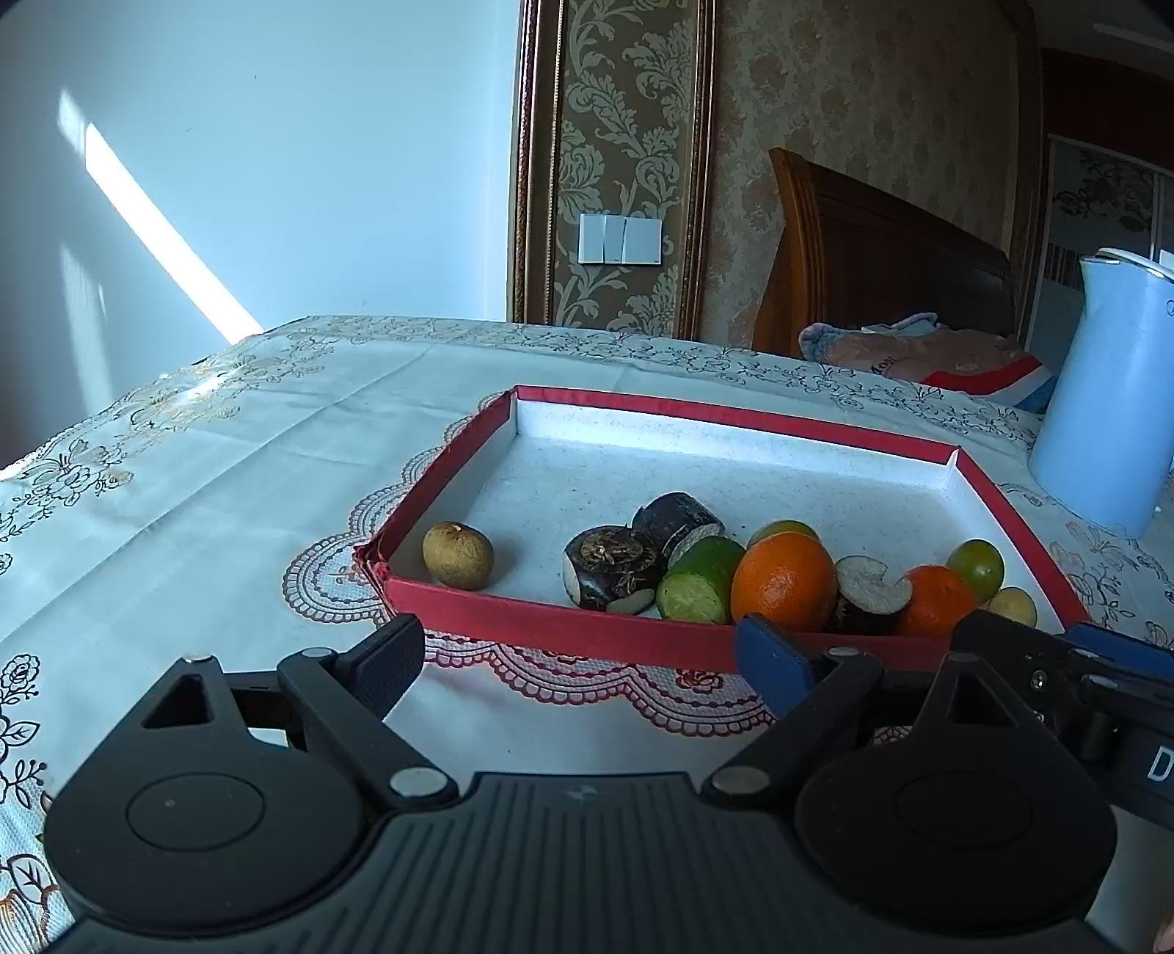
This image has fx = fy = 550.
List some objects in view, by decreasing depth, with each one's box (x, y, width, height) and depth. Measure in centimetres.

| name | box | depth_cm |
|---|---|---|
| folded blanket | [799, 313, 256, 100] | 120.1 |
| wooden headboard | [753, 149, 262, 208] | 115.5 |
| white light switch | [621, 216, 41, 49] | 93.5 |
| white light switch | [578, 213, 30, 50] | 90.4 |
| white light switch | [603, 215, 24, 48] | 90.2 |
| red and white tray | [356, 385, 730, 287] | 32.7 |
| dark purple vegetable piece | [632, 492, 93, 75] | 23.2 |
| brown round fruit | [422, 522, 72, 69] | 21.8 |
| dark purple vegetable piece | [563, 525, 102, 90] | 21.5 |
| green round fruit | [947, 539, 58, 65] | 21.3 |
| green round fruit | [985, 587, 53, 40] | 19.2 |
| orange fruit | [895, 565, 82, 73] | 18.9 |
| dark purple vegetable piece | [829, 556, 84, 80] | 18.3 |
| orange fruit | [730, 532, 107, 100] | 17.5 |

